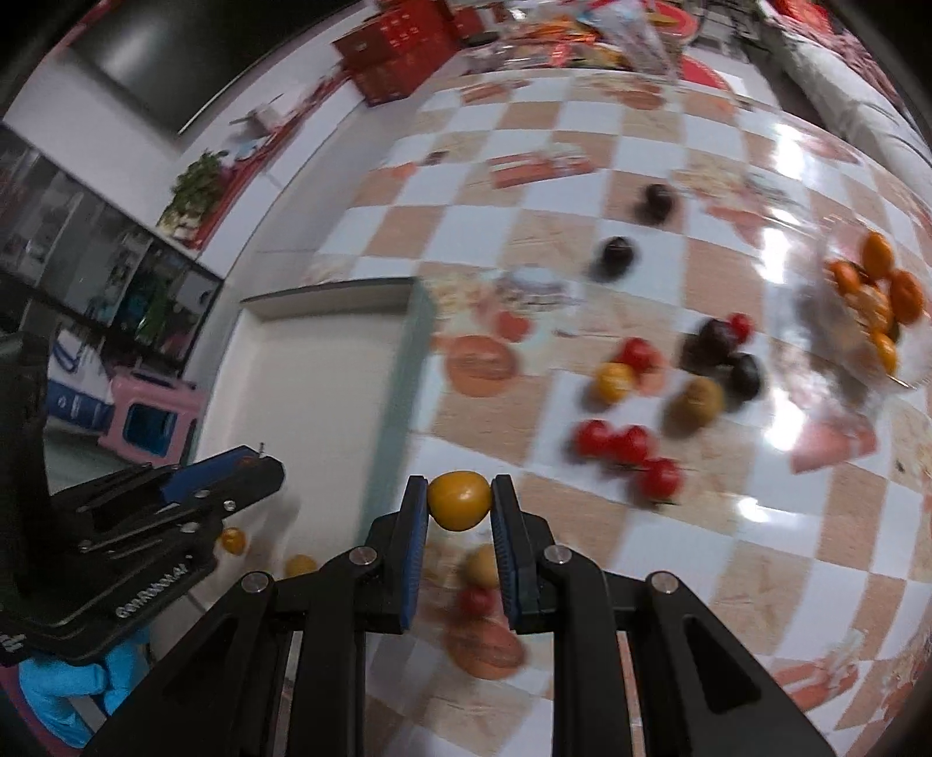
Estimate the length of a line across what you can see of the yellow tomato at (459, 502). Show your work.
Real size ≈ 1.9 cm
Endpoints: (459, 471), (459, 530)
Apparent size = 530 - 471 = 59 px
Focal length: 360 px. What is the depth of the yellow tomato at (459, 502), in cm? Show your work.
Distance from the camera = focal length × real size / apparent size = 360 × 1.9 / 59 = 11.6 cm
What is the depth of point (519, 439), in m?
0.202
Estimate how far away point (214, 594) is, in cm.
23.4
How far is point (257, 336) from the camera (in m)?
0.316
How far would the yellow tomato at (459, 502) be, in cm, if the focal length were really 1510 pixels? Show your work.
Distance from the camera = focal length × real size / apparent size = 1510 × 1.9 / 59 = 48.6 cm
